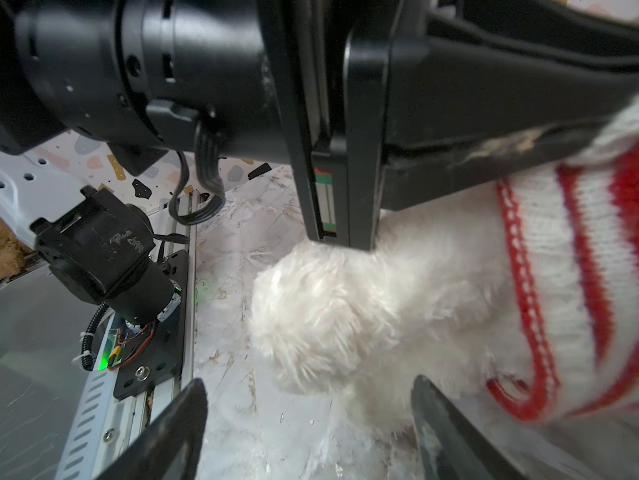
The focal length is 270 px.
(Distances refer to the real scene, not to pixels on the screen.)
<question>Please estimate how far pixel (174, 421) lies from pixel (155, 212).</question>
<answer>Approximately 597 millimetres.</answer>
<question>How much distance separates the camera from pixel (33, 391)?</question>
<answer>Approximately 307 millimetres.</answer>
<question>Please tell me the depth of pixel (300, 257) as seen from the camera.</question>
<answer>Approximately 120 millimetres.</answer>
<question>Distance from pixel (150, 460) to pixel (300, 257)?</question>
<answer>Approximately 77 millimetres.</answer>
<question>Distance of pixel (150, 460) from camera < 50 millimetres?</question>
<answer>Nope.</answer>
<question>Distance of pixel (155, 212) from camera < 900 millimetres?</question>
<answer>Yep.</answer>
<question>Please tell me the depth of pixel (174, 421) as seen from the camera.</question>
<answer>Approximately 72 millimetres.</answer>
